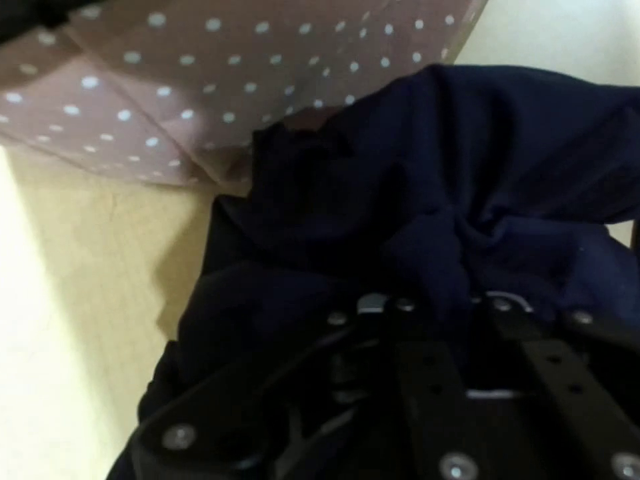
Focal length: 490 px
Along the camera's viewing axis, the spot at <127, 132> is 18.6 cm out.
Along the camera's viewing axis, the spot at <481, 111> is 17.1 cm out.
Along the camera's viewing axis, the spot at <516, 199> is 16.5 cm out.
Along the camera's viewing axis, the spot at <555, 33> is 26.0 cm out.
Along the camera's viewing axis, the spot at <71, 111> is 16.9 cm out.
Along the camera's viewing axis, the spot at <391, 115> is 16.7 cm out.
